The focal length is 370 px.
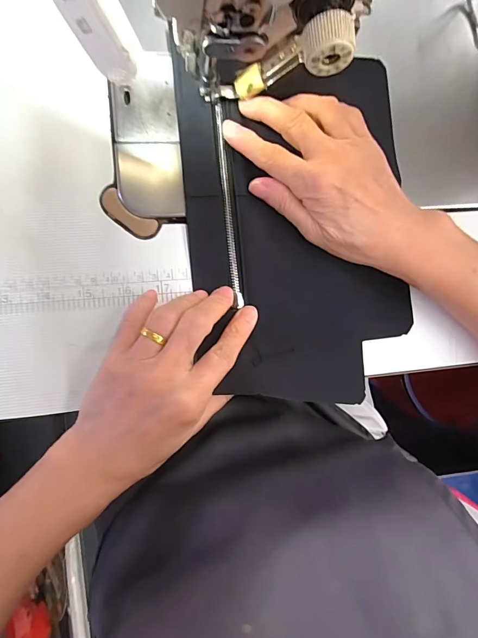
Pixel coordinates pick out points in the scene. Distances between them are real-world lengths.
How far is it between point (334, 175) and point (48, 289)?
0.198 m

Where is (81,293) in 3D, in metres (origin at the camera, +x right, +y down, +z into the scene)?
(-0.104, -0.017, 0.241)

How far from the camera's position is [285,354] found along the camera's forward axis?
0.255 meters

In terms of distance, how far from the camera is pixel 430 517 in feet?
0.602

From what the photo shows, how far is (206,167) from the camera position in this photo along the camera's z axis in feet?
0.843

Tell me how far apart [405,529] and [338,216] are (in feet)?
0.587

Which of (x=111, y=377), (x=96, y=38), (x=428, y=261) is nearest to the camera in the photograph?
(x=96, y=38)

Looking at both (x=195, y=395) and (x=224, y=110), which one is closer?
(x=195, y=395)

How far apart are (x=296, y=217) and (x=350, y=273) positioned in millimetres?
55

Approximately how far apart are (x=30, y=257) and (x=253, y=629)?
0.239 m

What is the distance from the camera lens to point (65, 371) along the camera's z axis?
0.777 feet

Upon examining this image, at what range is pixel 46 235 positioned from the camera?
0.799ft

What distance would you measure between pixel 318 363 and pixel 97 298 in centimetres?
15.7

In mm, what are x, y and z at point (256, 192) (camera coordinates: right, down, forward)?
(12, -88, 254)

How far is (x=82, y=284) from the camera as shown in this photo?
0.242 metres

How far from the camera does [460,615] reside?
153 millimetres

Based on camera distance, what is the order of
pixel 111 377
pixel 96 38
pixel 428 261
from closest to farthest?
1. pixel 96 38
2. pixel 111 377
3. pixel 428 261

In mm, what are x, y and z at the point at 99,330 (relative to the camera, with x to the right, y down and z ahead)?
(-91, 8, 239)

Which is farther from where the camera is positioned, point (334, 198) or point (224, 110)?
point (224, 110)

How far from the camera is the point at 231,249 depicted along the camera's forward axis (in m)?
0.257

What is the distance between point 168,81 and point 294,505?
0.288m

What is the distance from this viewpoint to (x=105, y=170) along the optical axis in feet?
0.818
